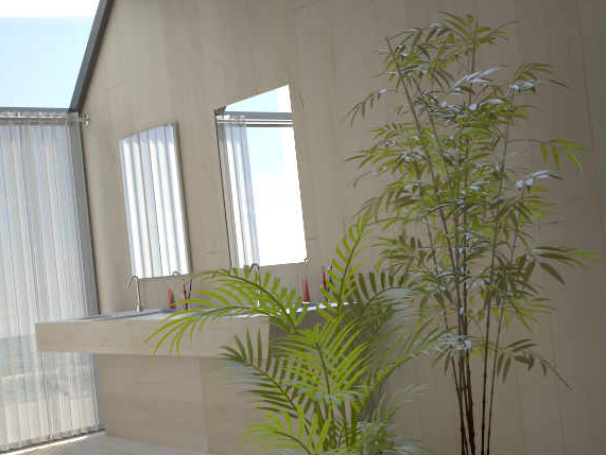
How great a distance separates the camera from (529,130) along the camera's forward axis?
3486mm

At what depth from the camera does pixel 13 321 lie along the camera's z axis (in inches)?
228

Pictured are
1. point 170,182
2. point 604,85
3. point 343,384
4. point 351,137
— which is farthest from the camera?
point 170,182

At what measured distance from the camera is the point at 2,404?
5.68 meters

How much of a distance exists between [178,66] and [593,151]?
274 centimetres

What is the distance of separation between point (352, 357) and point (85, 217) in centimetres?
394

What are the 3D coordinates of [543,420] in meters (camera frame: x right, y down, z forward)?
(0.90, 0.72, 3.51)

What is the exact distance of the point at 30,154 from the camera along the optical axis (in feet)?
19.5

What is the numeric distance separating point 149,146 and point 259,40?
1196mm

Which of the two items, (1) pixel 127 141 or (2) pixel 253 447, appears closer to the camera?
(2) pixel 253 447

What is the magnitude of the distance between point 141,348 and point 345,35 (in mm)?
1870

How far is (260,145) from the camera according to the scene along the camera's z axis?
15.7 feet

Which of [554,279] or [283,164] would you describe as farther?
[283,164]

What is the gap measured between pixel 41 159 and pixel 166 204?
105 centimetres

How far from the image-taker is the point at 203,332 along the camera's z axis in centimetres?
432

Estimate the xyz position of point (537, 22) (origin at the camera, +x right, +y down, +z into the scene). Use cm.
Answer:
(86, -75, 343)

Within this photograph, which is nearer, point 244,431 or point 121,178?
point 244,431

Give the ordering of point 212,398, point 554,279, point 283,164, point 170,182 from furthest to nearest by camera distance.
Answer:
1. point 170,182
2. point 212,398
3. point 283,164
4. point 554,279

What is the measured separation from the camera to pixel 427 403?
3.98m

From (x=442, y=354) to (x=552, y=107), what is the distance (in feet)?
3.51

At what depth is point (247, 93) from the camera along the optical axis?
483 cm

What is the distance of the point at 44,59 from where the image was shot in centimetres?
1598

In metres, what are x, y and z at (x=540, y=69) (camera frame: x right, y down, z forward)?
(0.73, -0.49, 2.89)
